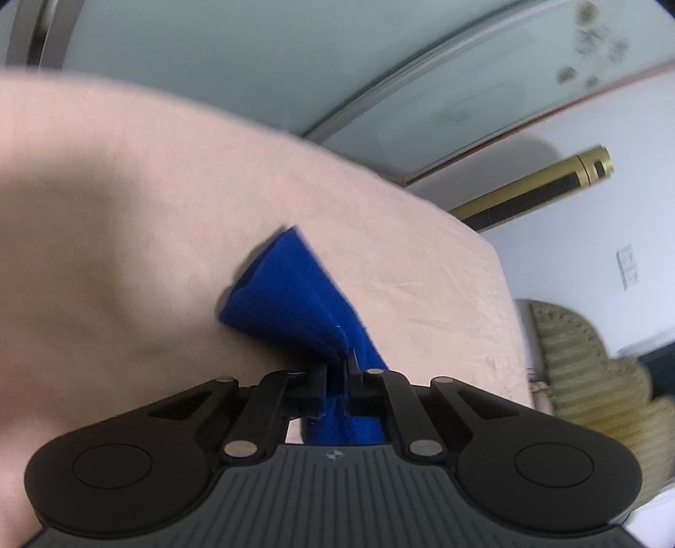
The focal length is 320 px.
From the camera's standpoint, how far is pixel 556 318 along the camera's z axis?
3.726ft

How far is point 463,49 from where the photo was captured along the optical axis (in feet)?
1.831

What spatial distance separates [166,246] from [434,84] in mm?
874

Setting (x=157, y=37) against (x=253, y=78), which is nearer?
(x=157, y=37)

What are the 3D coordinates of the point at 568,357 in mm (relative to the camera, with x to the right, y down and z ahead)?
(1061, 349, 1106)

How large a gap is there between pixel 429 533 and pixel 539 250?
57.43 inches

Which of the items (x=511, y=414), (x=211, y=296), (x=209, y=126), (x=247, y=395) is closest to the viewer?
(x=511, y=414)

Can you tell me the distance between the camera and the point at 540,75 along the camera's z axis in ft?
2.319

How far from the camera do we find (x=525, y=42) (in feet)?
1.760

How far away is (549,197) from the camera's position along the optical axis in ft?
3.053

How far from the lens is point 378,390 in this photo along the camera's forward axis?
0.097 m

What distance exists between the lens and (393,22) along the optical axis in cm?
50.0

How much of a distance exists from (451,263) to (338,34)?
537 millimetres

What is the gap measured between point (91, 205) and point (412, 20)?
72.5cm

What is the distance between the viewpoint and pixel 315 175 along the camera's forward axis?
202 millimetres

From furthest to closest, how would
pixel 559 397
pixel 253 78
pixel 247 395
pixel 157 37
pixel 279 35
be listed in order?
pixel 559 397 → pixel 253 78 → pixel 279 35 → pixel 157 37 → pixel 247 395

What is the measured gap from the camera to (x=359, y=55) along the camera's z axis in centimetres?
59.4

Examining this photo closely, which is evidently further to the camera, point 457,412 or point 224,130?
point 224,130

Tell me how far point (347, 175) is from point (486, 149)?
1.338 metres

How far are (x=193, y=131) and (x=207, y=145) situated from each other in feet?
0.036

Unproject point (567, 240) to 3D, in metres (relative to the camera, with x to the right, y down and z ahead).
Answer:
(1.020, -0.172, 1.090)

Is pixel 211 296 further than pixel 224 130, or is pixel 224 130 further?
pixel 224 130

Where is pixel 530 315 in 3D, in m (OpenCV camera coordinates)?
(0.897, 0.161, 1.230)
